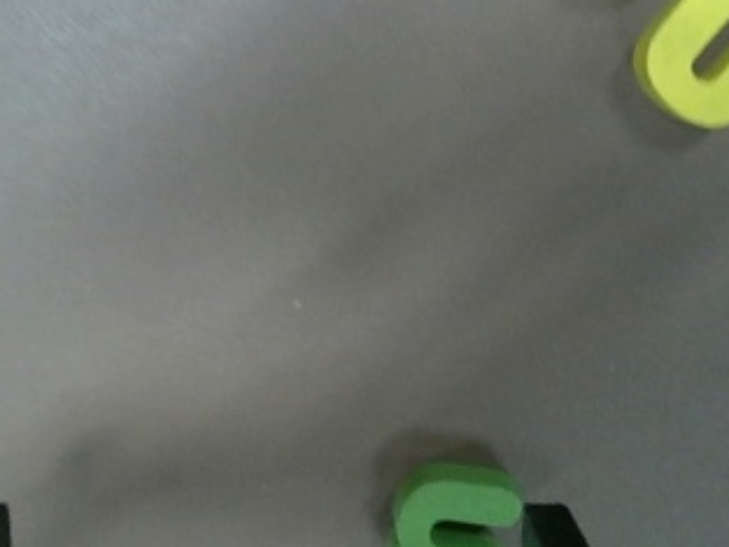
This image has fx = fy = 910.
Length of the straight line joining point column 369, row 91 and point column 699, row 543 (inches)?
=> roughly 4.6 in
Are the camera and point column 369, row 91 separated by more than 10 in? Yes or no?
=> No
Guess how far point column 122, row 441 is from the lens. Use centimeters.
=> Maybe 18.4 cm.
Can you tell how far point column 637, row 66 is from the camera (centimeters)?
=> Around 16.9 cm.
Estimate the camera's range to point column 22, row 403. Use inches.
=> Depth: 7.1 in.
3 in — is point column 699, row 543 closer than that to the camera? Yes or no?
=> No
